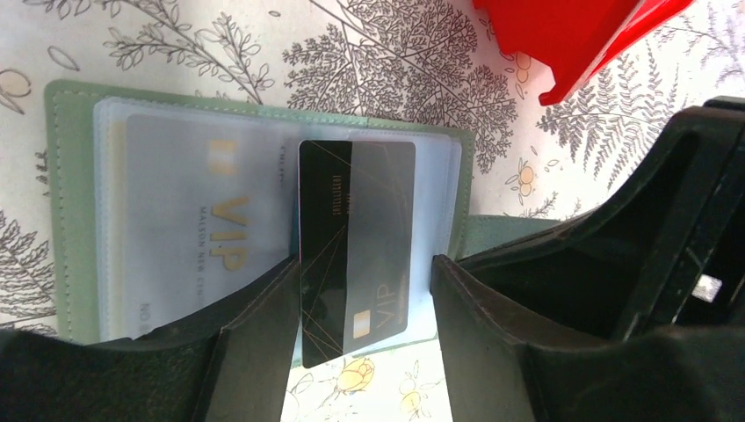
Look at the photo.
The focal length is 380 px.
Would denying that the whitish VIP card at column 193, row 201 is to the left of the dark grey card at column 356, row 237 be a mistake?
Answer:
Yes.
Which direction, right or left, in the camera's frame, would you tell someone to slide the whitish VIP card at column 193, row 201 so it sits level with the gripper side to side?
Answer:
Right.
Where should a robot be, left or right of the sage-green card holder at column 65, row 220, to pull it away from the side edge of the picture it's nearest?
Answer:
Right.
